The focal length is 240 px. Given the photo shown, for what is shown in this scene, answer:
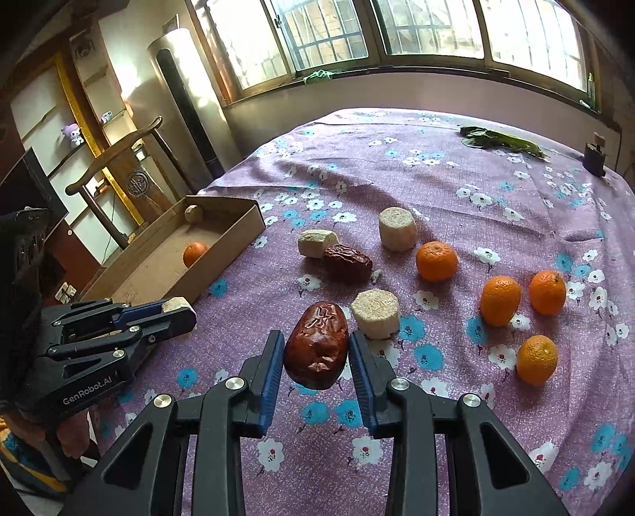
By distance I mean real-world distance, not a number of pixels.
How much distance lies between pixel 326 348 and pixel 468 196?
0.820 feet

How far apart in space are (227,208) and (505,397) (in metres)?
0.375

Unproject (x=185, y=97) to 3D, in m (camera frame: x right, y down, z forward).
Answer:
(-0.951, -1.316, 1.267)

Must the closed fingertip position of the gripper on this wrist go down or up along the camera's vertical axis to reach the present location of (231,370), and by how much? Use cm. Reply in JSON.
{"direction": "down", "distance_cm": 4.0}

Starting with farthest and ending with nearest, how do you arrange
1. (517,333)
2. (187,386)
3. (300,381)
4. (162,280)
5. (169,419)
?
1. (162,280)
2. (187,386)
3. (517,333)
4. (300,381)
5. (169,419)

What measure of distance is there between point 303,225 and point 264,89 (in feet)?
6.229

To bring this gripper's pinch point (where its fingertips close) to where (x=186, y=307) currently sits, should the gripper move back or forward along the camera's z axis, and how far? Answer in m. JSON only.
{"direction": "forward", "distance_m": 0.028}

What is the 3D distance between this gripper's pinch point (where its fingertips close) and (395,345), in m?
0.067

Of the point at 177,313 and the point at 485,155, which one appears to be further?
the point at 485,155

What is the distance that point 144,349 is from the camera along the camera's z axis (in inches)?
4.66

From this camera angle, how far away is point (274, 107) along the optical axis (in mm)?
1464

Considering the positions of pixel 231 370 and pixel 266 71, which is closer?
pixel 231 370

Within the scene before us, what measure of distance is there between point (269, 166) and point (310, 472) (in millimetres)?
475

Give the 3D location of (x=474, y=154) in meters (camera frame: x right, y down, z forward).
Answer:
(0.271, -0.202, 0.308)

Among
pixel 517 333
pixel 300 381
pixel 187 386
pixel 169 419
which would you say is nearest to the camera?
pixel 169 419

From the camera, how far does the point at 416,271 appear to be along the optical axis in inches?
7.81

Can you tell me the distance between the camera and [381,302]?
0.164 meters

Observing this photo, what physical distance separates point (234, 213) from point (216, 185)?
174mm

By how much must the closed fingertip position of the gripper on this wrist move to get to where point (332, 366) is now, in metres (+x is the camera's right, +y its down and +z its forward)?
(0.007, 0.006, -0.022)

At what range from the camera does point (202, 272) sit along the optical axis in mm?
239

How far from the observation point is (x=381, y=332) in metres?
0.161

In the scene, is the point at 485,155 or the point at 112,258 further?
the point at 112,258

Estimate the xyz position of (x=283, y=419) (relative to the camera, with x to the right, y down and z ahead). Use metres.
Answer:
(-0.021, 0.100, 0.145)

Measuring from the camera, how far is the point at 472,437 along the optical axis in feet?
0.152

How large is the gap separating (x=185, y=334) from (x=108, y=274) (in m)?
0.231

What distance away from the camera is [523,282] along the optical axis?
0.496 feet

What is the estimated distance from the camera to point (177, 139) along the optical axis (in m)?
1.559
